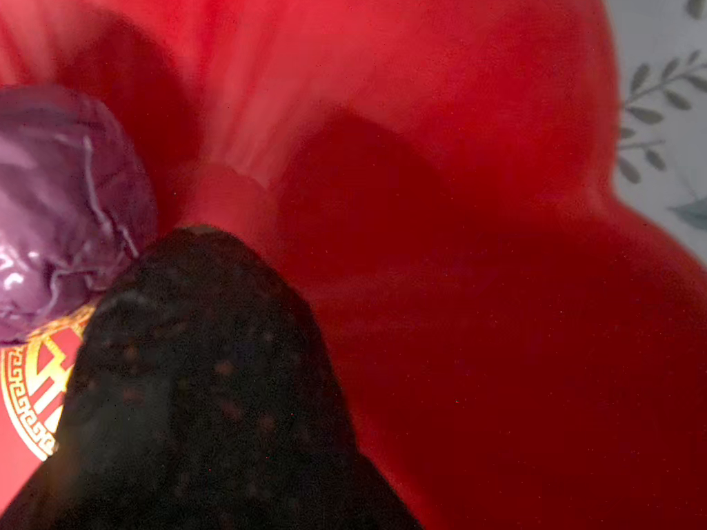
1. From where this photo was taken, how far away is the spot at pixel (x=488, y=100)?
0.090 m
2. the depth at the spot at pixel (x=419, y=154)?
0.102 m
3. Can you tell how far the spot at pixel (x=493, y=366) is from the camera?
0.110 m
4. What's the depth to the spot at pixel (x=68, y=11)?
0.097 m
